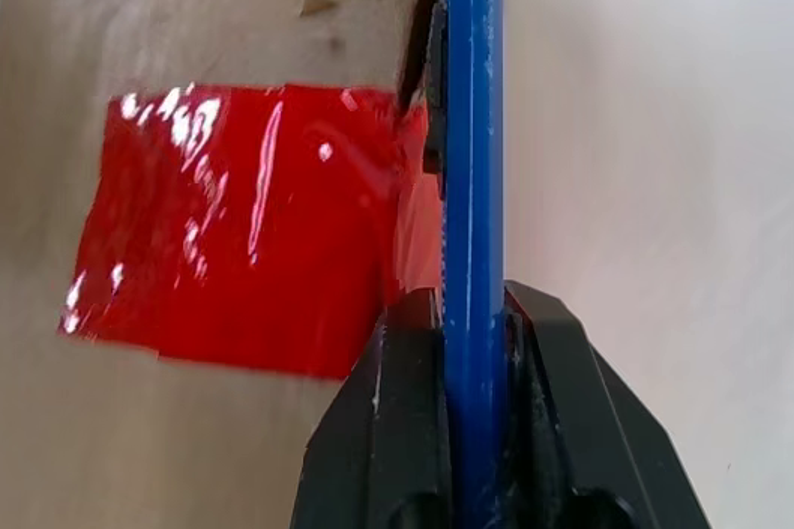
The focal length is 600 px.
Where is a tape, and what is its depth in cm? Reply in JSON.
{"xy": [237, 224], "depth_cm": 11.4}
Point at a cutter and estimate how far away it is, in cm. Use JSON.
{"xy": [472, 197], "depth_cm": 7.0}
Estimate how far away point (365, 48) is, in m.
0.120
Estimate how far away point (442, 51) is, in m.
0.077
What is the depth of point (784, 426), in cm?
14.5
